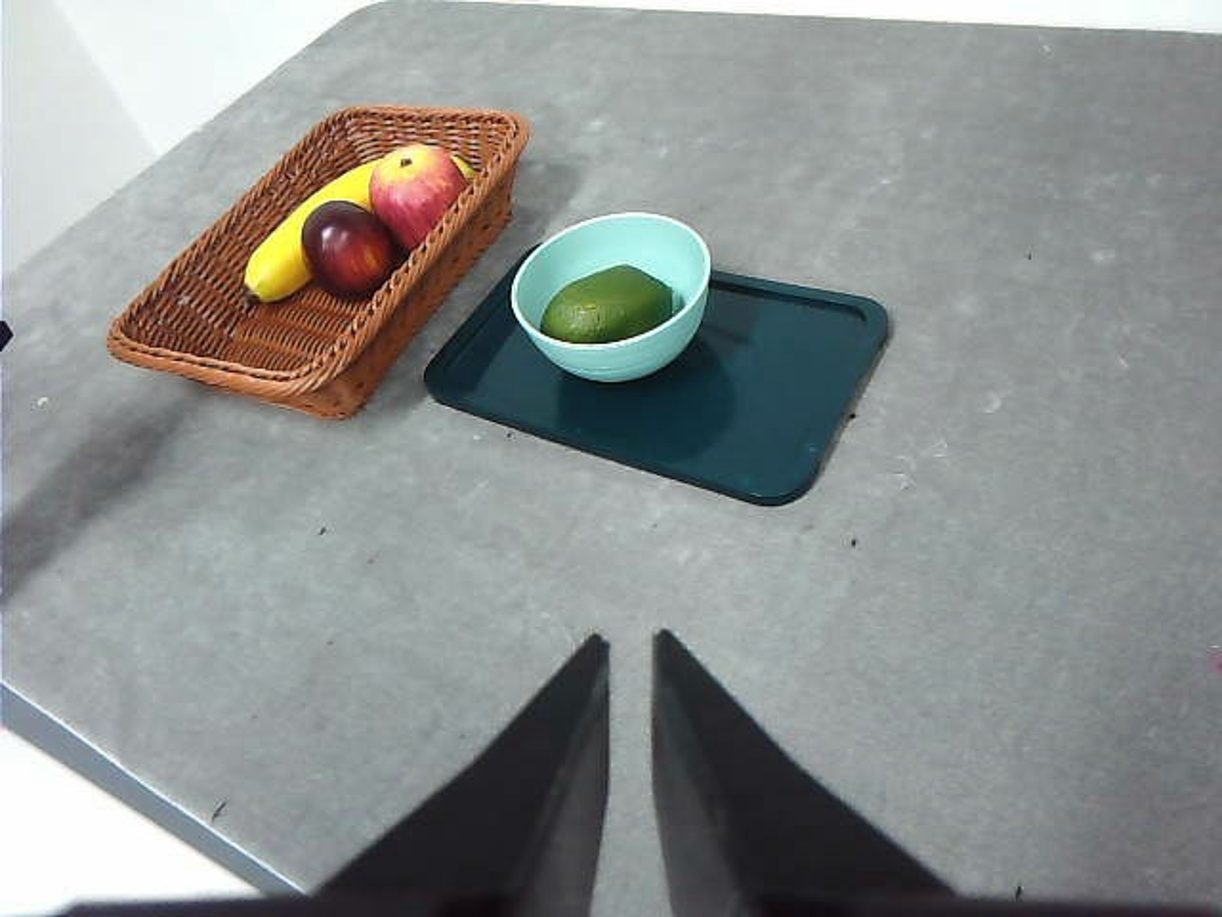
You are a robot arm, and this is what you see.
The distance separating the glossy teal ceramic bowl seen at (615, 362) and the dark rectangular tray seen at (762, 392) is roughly 3.5 inches.
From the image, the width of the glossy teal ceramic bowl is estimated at 4.6 inches.
